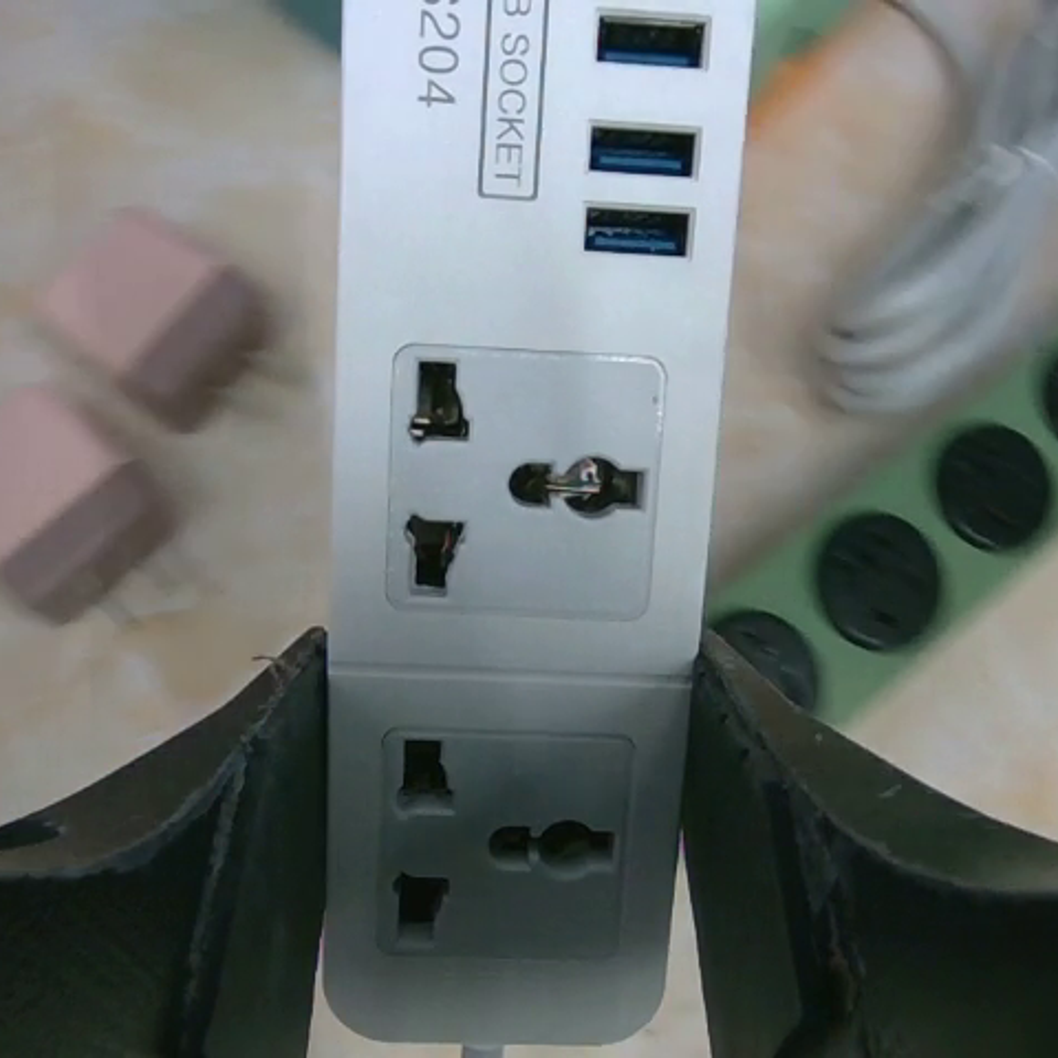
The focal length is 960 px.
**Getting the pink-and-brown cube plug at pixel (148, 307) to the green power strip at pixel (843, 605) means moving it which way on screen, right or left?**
right

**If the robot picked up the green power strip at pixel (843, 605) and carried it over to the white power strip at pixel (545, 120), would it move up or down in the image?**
up

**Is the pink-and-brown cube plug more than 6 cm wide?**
no

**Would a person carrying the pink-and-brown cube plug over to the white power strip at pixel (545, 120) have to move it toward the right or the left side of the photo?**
right

